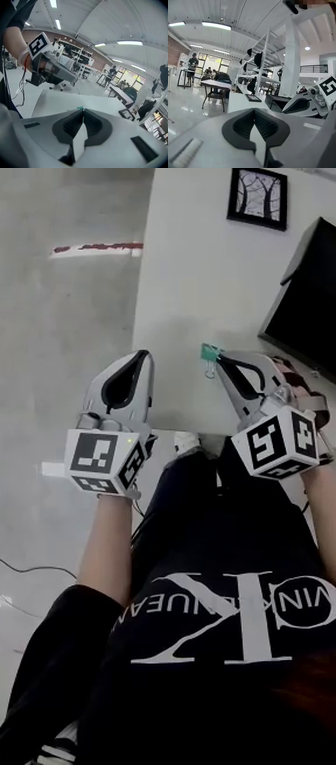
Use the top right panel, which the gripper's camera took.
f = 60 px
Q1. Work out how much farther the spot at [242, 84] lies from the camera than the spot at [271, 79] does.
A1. 3.1 ft

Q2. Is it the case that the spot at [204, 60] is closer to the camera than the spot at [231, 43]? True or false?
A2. false

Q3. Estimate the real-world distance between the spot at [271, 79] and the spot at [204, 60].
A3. 19.1 ft

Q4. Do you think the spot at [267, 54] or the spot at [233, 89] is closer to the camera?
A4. the spot at [267, 54]

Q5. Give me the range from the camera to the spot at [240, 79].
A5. 9.3 ft

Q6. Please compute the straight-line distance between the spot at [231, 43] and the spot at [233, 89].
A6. 10.1 ft

